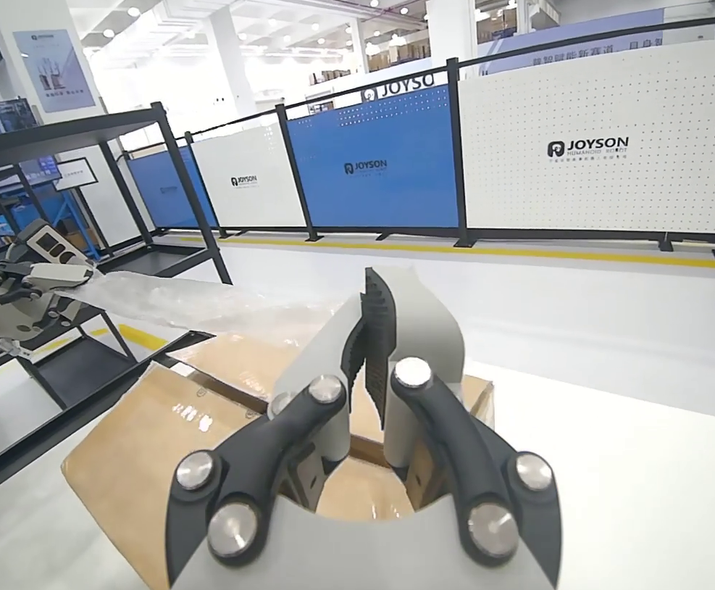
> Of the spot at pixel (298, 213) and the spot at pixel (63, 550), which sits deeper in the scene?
Looking at the spot at pixel (298, 213) and the spot at pixel (63, 550), the one further back is the spot at pixel (298, 213).
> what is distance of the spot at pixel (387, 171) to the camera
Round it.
The spot at pixel (387, 171) is at a depth of 2.6 meters.
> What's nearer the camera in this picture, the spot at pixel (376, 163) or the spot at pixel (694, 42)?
The spot at pixel (376, 163) and the spot at pixel (694, 42) differ in depth, and the closer of them is the spot at pixel (694, 42).
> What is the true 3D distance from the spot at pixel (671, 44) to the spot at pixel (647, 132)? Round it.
The distance from the spot at pixel (671, 44) to the spot at pixel (647, 132) is 0.4 meters.
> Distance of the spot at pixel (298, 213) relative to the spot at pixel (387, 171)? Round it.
A string stretched from the spot at pixel (387, 171) to the spot at pixel (298, 213) would measure 1.1 meters.
